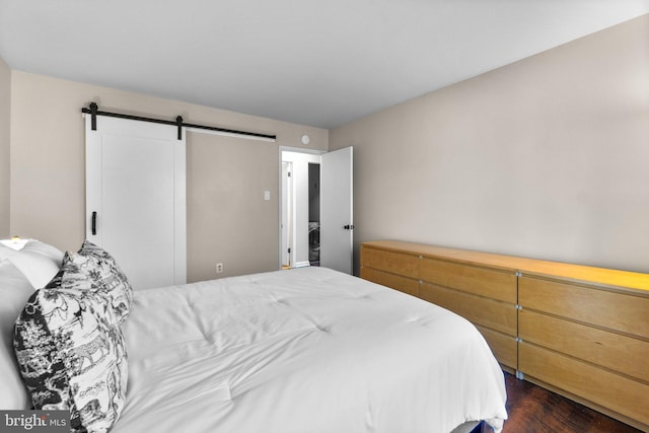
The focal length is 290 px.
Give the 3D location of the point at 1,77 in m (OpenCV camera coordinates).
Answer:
(-2.71, -1.16, 2.45)

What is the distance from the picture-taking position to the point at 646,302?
1.53 m

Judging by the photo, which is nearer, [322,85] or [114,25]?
[114,25]

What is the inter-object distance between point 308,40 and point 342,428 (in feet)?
7.66

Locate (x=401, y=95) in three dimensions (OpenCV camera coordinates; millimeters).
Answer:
(855, -1347, 3256)

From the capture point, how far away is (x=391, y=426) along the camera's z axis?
1.00 metres

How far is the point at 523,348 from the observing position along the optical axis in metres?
2.02

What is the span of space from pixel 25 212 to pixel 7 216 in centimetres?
13

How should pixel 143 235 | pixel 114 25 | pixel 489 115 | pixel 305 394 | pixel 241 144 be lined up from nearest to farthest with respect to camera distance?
1. pixel 305 394
2. pixel 114 25
3. pixel 489 115
4. pixel 143 235
5. pixel 241 144

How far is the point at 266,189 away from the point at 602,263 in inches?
139

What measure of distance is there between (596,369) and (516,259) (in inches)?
34.0

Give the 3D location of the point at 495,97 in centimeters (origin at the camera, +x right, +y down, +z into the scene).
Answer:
(155, -108, 265)

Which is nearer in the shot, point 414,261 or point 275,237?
point 414,261

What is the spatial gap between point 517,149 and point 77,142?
419cm

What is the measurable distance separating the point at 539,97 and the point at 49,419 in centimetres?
324

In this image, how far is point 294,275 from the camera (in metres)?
2.22

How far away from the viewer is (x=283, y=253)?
5.72m

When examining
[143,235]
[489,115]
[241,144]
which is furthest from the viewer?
[241,144]

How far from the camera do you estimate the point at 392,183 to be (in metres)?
3.64

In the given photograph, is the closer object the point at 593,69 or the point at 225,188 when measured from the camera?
the point at 593,69

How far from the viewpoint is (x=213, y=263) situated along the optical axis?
3.74 m

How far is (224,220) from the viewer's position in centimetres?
382

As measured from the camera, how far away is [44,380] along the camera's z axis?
68 centimetres
